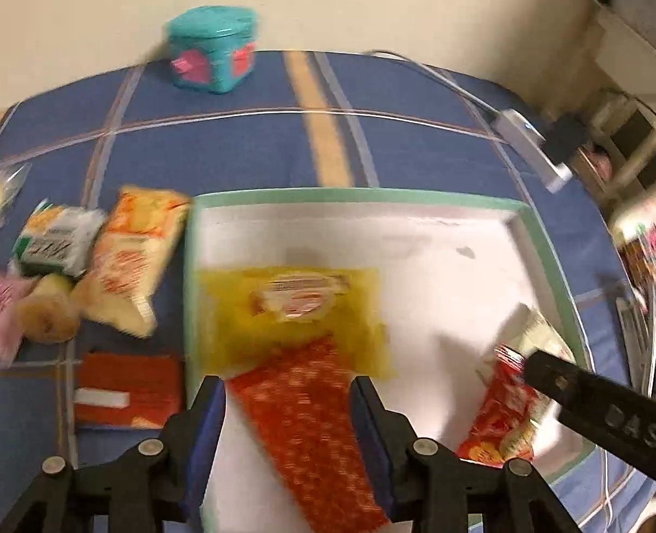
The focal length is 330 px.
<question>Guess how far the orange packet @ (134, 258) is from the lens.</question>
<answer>The estimated depth of the orange packet @ (134, 258) from the camera is 17.3 centimetres.</answer>
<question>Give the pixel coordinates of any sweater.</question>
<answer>I'd need a view that shows the sweater, and this one doesn't.</answer>
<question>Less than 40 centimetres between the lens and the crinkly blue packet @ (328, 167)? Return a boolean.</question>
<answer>I don't see any crinkly blue packet in this image.</answer>
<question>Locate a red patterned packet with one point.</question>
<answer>(302, 442)</answer>
